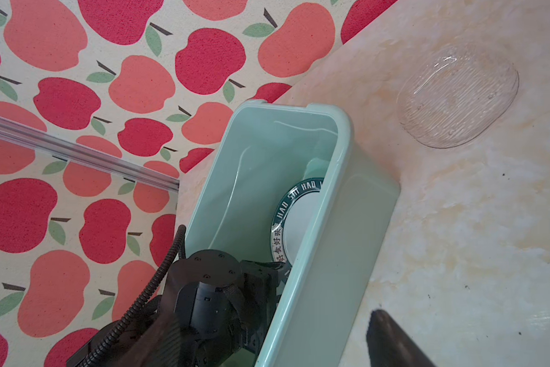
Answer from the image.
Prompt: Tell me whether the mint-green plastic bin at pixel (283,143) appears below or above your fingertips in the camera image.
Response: In the camera image, the mint-green plastic bin at pixel (283,143) is above the fingertips.

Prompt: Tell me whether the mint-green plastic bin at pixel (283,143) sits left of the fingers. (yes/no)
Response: No.

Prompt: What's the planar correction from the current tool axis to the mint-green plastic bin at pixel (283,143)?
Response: You'd move 2.6 cm right and 11.6 cm down.

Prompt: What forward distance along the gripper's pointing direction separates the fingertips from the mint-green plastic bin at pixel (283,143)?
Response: 42.5 cm along the approach axis.

